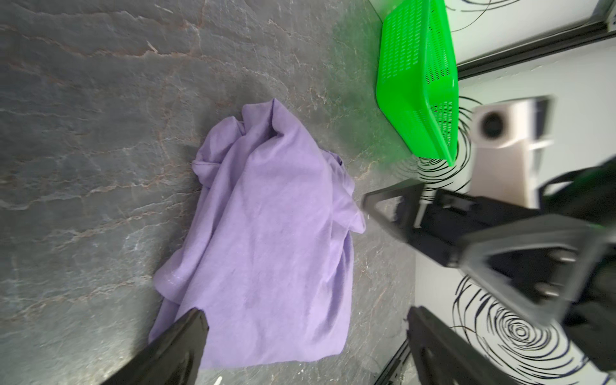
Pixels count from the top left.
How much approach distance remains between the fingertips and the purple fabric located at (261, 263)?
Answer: Around 2.8 inches.
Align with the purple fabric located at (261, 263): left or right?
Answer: Left.
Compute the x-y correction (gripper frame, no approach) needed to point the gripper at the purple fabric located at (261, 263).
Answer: Left: 1.4 inches, down: 1.5 inches.
